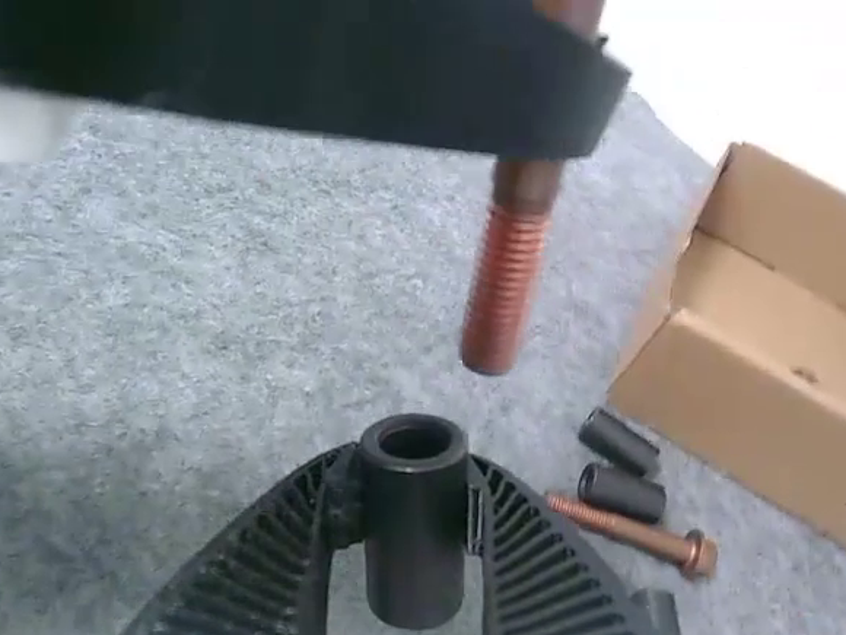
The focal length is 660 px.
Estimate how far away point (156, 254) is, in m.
0.304
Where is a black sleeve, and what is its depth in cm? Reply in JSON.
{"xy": [413, 526], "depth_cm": 11.7}
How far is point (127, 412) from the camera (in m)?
0.255
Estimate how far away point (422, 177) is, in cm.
39.5
